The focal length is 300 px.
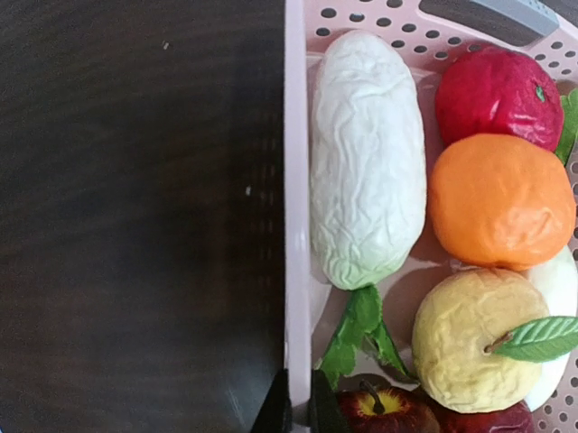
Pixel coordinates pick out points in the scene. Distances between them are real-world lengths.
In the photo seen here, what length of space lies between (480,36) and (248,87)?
131 millimetres

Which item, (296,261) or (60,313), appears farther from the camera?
(60,313)

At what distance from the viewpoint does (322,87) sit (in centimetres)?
10.9

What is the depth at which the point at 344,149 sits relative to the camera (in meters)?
0.103

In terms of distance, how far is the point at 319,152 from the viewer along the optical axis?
0.109m

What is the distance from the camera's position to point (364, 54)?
0.106 m

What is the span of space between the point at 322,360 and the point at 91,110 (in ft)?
0.648

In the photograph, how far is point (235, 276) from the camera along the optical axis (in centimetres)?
16.1

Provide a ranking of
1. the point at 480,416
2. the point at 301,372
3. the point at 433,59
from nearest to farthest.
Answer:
the point at 301,372
the point at 480,416
the point at 433,59

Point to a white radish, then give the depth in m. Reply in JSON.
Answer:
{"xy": [366, 153], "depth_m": 0.101}

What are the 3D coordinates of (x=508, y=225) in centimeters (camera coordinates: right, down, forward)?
(8.3, 0.0, 9.9)

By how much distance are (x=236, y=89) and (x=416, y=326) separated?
15.6cm

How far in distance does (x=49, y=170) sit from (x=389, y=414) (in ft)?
0.767

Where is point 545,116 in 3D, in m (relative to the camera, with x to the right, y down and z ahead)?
(0.118, -0.052, 0.105)

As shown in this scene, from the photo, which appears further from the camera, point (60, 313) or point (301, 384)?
point (60, 313)

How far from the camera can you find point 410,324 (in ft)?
0.470

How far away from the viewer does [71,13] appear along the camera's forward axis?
148 millimetres

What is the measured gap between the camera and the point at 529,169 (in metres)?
0.097

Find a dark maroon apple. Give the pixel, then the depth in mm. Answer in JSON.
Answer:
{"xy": [388, 416], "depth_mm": 107}
